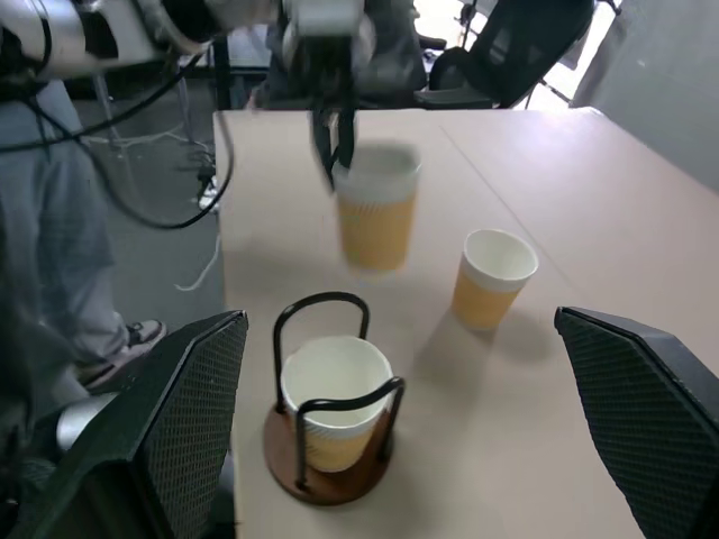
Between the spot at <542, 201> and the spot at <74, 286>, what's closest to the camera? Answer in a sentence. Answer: It looks like the spot at <542, 201> is nearer.
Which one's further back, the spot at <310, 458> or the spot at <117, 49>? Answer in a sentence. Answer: The farther one is the spot at <117, 49>.
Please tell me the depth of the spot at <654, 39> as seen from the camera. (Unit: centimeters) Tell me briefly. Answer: About 89.8 cm from the camera.
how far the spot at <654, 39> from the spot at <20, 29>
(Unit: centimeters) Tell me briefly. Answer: Best guess: 108.0 cm.
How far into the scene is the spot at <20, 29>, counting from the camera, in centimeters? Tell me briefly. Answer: Maybe 31.9 cm.
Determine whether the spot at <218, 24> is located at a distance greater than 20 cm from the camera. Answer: yes
